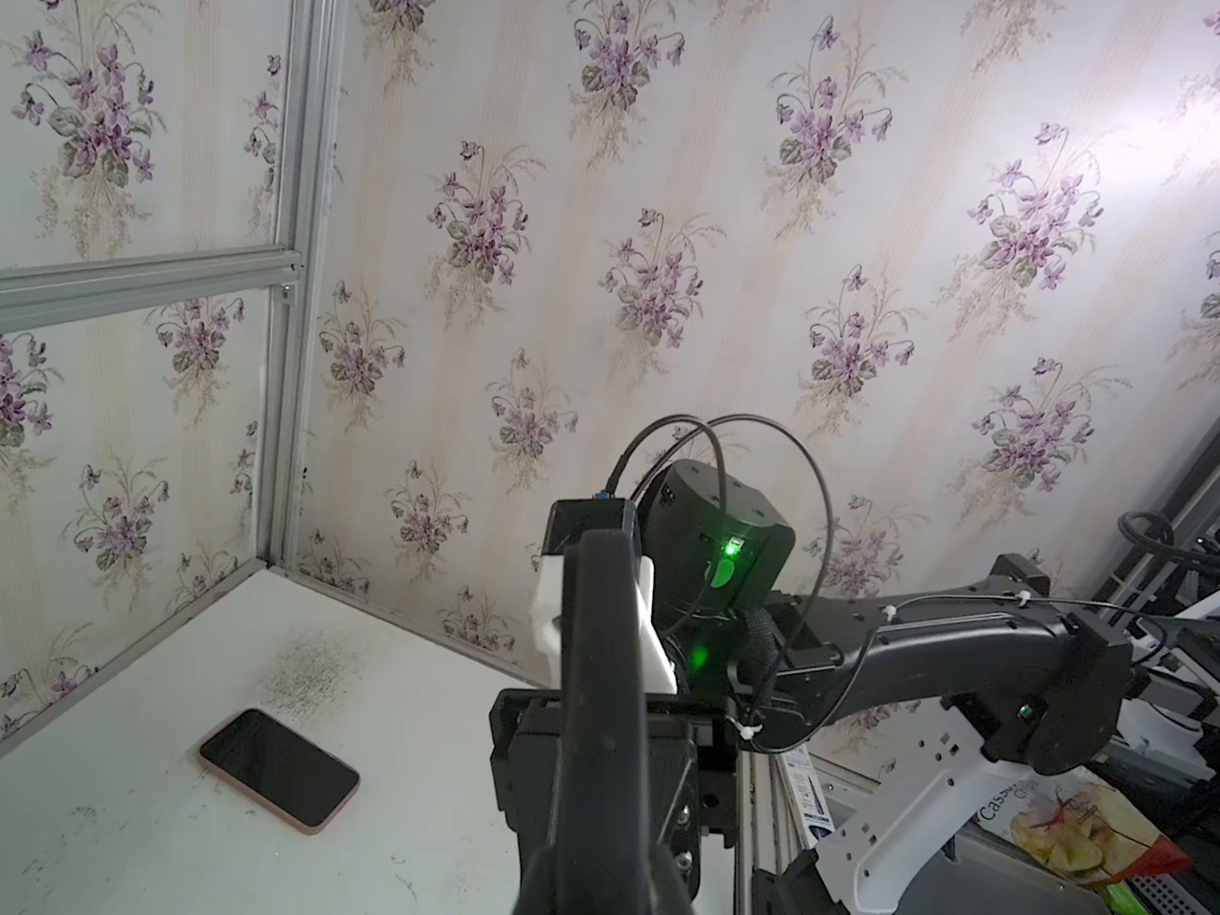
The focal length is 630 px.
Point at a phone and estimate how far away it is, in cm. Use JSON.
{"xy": [254, 751], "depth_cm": 63.9}
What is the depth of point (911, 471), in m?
0.744
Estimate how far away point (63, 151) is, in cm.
50.4
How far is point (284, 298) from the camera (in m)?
0.771
